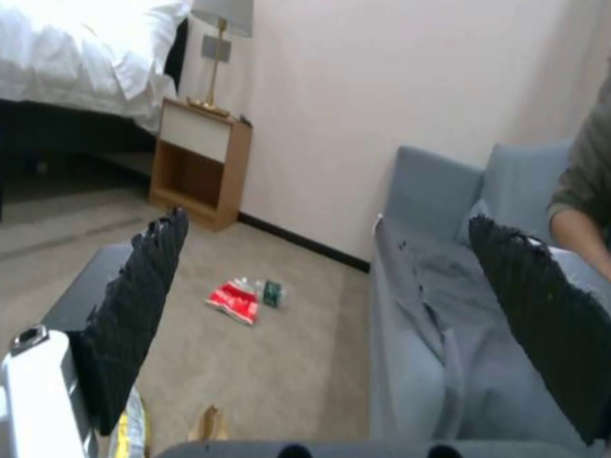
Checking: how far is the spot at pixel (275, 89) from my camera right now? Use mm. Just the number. 1985
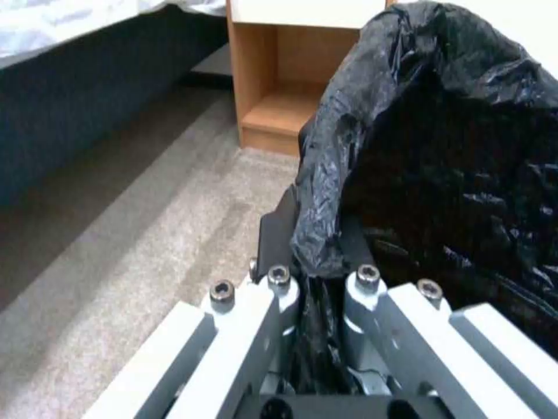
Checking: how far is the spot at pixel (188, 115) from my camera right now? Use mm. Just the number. 1056
